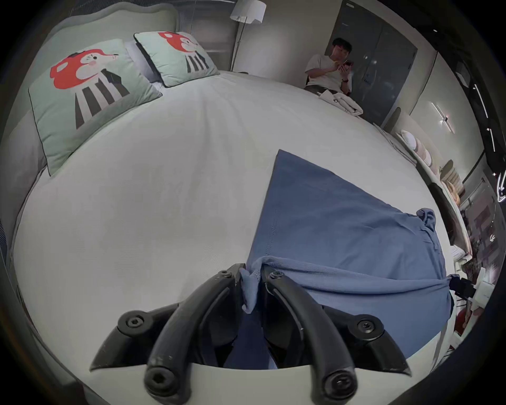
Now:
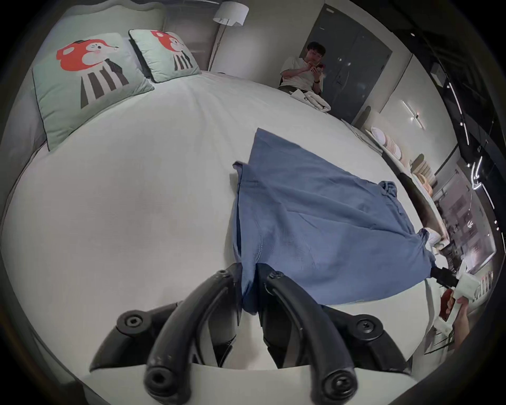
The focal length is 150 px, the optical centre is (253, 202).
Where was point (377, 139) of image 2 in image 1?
[408, 143]
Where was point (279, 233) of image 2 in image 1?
hidden
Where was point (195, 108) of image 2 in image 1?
[201, 121]
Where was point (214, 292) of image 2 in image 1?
on the gripper
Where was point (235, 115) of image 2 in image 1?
[250, 128]
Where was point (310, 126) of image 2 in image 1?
[344, 138]
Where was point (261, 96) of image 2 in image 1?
[285, 99]
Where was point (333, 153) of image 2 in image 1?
[370, 176]
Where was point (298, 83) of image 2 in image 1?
[326, 83]
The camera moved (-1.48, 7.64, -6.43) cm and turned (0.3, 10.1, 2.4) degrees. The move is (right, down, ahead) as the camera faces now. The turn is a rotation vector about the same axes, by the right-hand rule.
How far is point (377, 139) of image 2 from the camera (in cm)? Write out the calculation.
Same point in image 1: (408, 143)
Lens distortion: too large to triangulate
Depth by eye ≈ 186.6 cm
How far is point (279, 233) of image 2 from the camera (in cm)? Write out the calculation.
Same point in image 1: hidden, so can't triangulate
Depth by eye ≈ 16.8 cm
